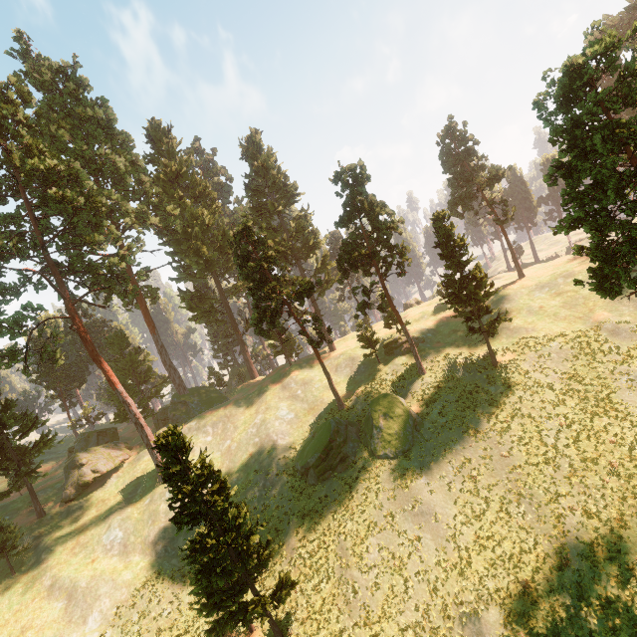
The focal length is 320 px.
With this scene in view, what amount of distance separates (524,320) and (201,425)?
142 ft

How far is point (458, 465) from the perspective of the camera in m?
25.6

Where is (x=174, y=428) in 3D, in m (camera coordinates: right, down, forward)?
(-8.79, 6.72, 19.47)

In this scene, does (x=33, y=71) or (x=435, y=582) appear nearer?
(x=435, y=582)

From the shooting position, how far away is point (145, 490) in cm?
3734

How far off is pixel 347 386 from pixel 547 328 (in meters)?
23.2

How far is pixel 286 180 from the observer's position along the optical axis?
54188 millimetres

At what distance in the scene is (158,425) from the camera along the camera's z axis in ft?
185

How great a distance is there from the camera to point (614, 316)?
30.0m

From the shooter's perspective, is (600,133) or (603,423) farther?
(603,423)

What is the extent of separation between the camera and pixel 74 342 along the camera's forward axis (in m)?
68.0

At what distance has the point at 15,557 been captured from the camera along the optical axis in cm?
3325

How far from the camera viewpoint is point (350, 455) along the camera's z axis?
3064cm

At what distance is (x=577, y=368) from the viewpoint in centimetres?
2794

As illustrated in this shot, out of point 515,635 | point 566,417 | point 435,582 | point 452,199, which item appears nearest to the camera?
point 515,635

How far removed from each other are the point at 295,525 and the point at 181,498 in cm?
1304

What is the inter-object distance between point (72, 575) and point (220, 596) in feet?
71.6

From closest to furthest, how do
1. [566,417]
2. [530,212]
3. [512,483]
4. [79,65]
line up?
1. [512,483]
2. [566,417]
3. [79,65]
4. [530,212]

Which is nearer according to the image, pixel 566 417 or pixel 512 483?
pixel 512 483

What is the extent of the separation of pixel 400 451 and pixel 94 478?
38042 millimetres

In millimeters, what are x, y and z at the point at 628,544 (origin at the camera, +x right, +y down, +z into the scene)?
(17294, 12630, 17766)

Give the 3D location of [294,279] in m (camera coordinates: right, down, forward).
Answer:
(-2.90, -4.68, 37.94)

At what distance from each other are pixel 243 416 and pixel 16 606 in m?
25.8
